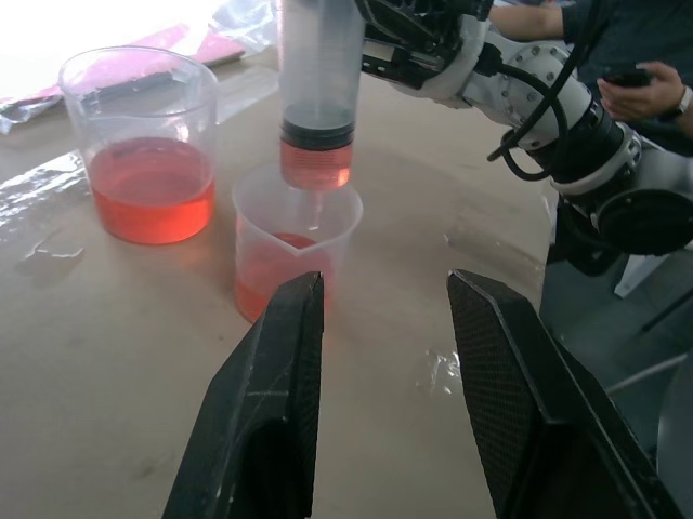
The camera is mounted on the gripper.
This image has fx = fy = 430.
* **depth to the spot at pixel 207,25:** 0.506 m
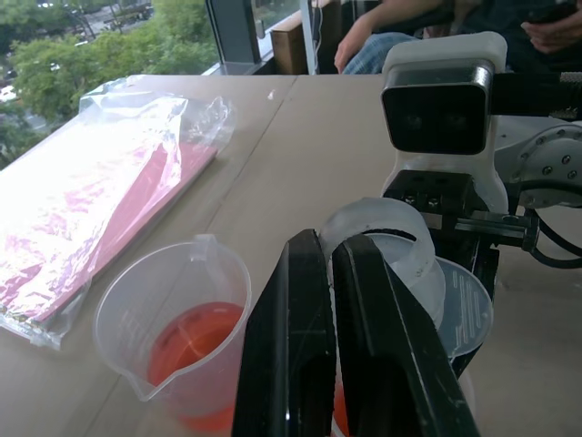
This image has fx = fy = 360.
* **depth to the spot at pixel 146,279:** 0.243 m
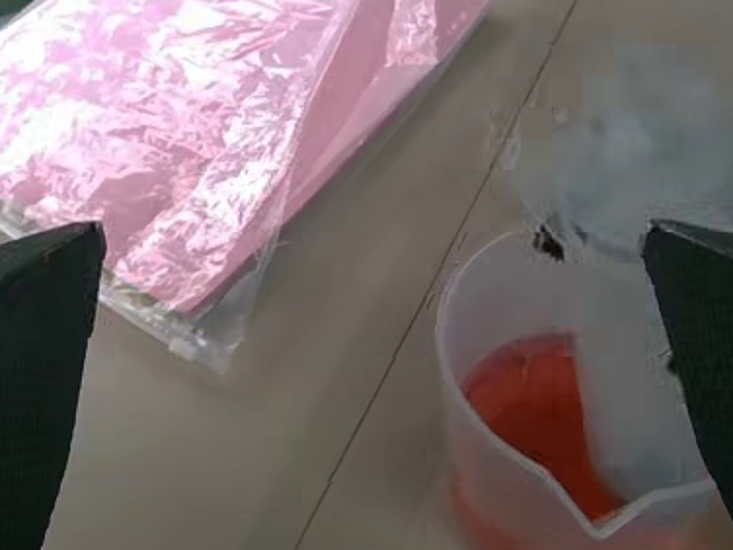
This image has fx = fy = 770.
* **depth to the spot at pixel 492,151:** 0.405 m
